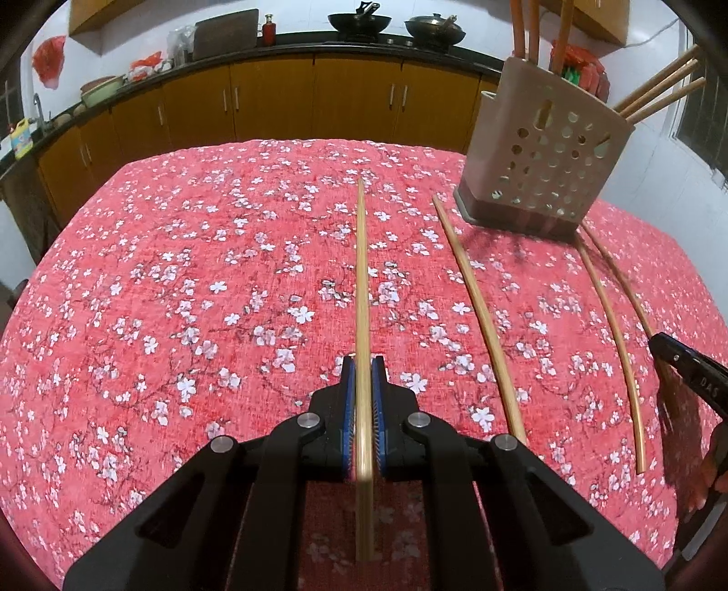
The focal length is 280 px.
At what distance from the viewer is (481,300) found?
16.1 centimetres

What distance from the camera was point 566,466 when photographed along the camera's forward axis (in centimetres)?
9.7

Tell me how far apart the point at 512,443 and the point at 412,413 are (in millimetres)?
33

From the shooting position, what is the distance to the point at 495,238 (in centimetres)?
21.0

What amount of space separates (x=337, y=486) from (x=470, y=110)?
146.7 centimetres

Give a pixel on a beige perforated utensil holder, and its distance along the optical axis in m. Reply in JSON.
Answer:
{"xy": [546, 150], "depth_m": 0.157}

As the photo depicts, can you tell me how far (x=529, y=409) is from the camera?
12.0cm

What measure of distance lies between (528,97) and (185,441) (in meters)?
0.275

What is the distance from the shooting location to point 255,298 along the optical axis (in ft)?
0.496

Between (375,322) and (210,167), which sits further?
(210,167)

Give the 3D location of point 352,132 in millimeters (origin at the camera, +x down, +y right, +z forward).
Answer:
(-758, -50, 1155)

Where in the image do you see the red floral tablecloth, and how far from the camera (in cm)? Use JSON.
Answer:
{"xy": [181, 272], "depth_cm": 15.8}

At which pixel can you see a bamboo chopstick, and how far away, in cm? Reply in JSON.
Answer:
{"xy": [361, 272], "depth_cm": 16.1}

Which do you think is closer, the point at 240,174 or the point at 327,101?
the point at 240,174

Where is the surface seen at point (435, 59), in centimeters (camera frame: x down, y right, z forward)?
(-102.9, 31.4, 87.2)

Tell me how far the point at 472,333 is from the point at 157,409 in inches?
6.80

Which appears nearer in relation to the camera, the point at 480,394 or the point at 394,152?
the point at 480,394

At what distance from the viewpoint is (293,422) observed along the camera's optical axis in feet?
0.241

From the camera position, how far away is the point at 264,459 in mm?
58

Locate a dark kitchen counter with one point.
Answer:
[318,41]

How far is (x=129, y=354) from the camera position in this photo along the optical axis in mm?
117
